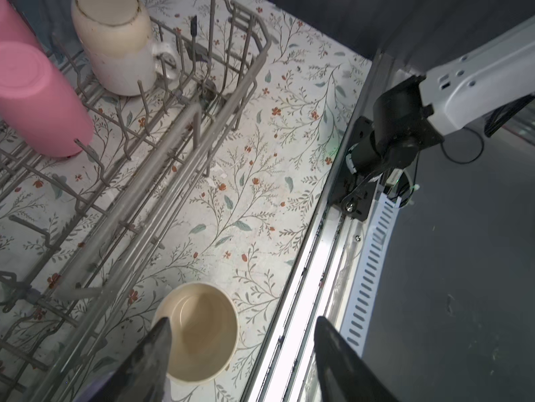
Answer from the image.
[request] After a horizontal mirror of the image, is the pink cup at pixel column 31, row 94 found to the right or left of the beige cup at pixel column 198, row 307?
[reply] Right
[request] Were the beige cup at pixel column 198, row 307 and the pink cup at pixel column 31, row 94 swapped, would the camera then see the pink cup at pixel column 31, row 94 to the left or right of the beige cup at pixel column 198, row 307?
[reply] Right
